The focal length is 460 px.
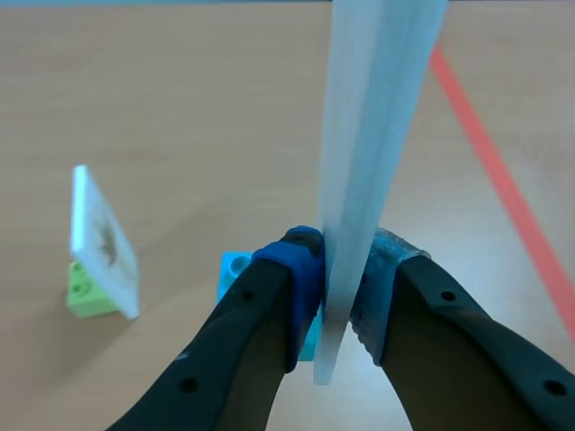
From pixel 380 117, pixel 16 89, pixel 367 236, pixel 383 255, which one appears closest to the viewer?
pixel 380 117

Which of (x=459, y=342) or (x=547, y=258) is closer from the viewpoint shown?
(x=459, y=342)

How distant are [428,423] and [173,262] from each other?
24.5cm

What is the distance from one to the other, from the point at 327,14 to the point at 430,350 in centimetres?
49.4

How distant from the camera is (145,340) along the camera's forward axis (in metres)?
0.278

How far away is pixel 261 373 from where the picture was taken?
87 millimetres

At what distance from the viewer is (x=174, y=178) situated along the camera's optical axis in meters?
0.360

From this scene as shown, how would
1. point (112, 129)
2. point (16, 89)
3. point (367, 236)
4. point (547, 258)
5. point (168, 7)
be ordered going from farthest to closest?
point (168, 7) > point (16, 89) > point (112, 129) > point (547, 258) > point (367, 236)

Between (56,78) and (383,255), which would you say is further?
(56,78)

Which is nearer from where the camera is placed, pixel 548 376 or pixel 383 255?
pixel 548 376

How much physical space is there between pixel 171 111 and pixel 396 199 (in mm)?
210

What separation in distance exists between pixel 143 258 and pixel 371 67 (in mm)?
282

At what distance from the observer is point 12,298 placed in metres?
0.299

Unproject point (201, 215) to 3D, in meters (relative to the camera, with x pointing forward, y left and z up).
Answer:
(0.337, 0.062, 0.000)

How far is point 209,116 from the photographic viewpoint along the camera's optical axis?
15.91 inches

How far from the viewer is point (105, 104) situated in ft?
1.356

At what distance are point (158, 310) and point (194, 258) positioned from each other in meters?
0.043

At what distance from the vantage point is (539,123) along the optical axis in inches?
16.04

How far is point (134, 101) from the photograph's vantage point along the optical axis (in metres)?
0.417

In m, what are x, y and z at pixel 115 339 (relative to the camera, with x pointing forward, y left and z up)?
(0.281, 0.105, -0.076)

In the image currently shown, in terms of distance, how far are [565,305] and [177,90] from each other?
1.174 feet

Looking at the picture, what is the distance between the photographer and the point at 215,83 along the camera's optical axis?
43.2 cm

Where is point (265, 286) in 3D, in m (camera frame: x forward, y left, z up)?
(0.095, 0.004, -0.015)
